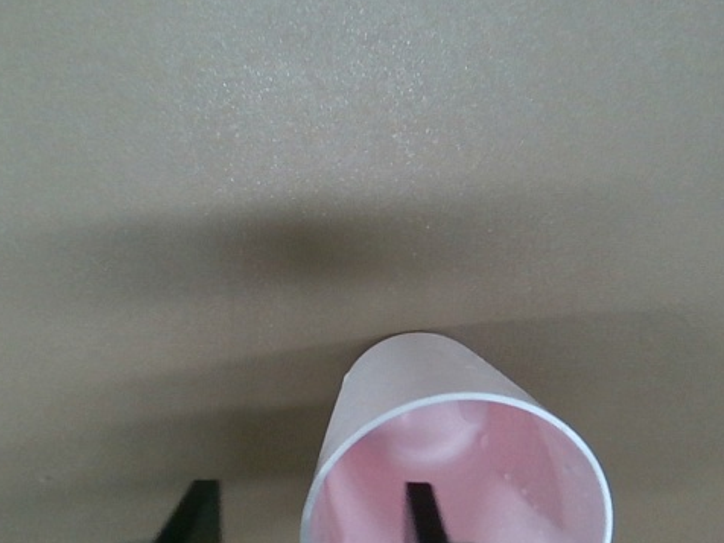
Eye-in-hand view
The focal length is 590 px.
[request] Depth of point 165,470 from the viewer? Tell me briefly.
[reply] 22.4 centimeters from the camera.
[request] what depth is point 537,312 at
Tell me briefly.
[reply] Approximately 22.1 centimeters.
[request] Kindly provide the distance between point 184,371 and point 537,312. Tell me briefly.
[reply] Straight line: 13.4 centimeters.
